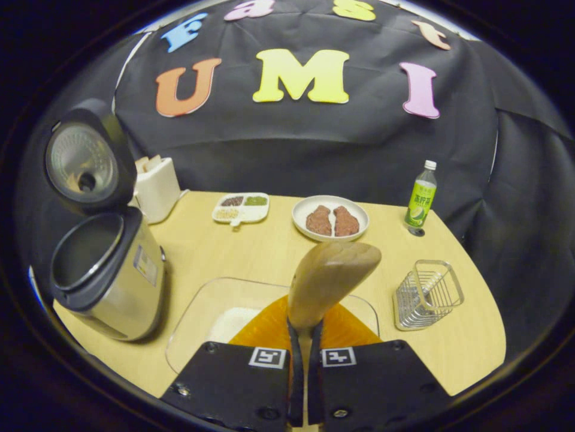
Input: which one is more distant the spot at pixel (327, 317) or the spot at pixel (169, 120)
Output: The spot at pixel (169, 120)
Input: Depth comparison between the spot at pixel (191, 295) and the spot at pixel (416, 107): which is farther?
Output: The spot at pixel (416, 107)
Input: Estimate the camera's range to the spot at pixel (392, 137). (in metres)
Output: 0.584 m
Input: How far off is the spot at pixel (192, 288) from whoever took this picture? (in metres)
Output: 0.312 m
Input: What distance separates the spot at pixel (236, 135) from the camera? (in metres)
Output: 0.644 m
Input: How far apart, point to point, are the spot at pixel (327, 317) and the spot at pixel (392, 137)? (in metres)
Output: 0.730 m
